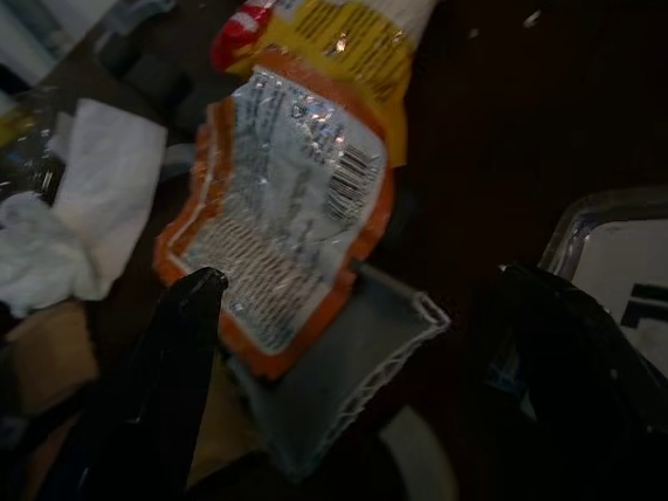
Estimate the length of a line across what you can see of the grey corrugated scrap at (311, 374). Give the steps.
Real span ≈ 5.2 cm
Edge pixels: (259, 427), (402, 284)
Span in pixels = √((402 - 259)² + (427 - 284)²) = 202 px
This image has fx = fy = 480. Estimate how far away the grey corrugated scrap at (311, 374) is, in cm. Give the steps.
Distance from the camera = focal length × real span / span in pixels = 480 × 5.2 / 202 = 12.4 cm
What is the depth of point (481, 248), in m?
0.127
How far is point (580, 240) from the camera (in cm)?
11.5
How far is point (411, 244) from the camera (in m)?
0.139
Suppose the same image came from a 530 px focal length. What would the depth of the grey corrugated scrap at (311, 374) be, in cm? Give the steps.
Distance from the camera = focal length × real span / span in pixels = 530 × 5.2 / 202 = 13.6 cm
